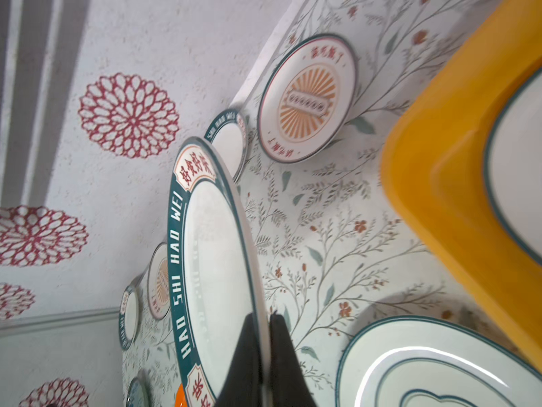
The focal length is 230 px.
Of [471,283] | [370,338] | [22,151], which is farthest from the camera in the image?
[22,151]

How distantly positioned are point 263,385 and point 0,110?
539mm

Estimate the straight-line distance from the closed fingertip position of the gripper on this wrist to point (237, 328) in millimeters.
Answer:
55

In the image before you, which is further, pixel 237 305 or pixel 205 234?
pixel 205 234

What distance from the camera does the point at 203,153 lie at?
134mm

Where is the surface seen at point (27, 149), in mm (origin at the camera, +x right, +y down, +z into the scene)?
(-439, -91, 396)

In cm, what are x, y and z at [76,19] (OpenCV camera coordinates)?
(-28.0, -24.7, 31.4)

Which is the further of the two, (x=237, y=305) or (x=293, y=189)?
(x=293, y=189)

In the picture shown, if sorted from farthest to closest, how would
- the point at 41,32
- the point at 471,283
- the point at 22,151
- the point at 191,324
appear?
the point at 22,151 → the point at 41,32 → the point at 191,324 → the point at 471,283

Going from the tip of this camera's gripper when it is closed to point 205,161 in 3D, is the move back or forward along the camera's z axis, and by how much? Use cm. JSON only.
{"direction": "forward", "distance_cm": 4.6}

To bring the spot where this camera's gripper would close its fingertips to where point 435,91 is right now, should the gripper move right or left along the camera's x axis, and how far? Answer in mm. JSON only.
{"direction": "right", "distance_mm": 124}

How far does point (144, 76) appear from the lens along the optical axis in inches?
15.67

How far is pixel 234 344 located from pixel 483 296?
151 mm

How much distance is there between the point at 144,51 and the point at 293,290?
0.433m

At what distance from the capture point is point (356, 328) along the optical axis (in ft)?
0.836

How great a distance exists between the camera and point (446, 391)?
19.7cm

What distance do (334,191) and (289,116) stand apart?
5.68 inches

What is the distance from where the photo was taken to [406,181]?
7.55 inches

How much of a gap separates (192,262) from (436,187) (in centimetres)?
22.7

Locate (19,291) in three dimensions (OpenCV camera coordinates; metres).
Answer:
(-0.691, 0.225, 0.610)

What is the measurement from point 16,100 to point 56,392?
0.781 meters

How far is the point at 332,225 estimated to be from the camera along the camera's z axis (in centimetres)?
29.1

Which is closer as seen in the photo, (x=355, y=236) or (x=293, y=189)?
(x=355, y=236)

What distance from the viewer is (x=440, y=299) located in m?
0.208

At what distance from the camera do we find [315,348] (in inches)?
11.20

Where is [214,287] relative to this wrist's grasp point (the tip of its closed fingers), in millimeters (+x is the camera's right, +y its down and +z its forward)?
(-39, 10, 76)

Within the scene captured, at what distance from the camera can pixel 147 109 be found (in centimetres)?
43.7
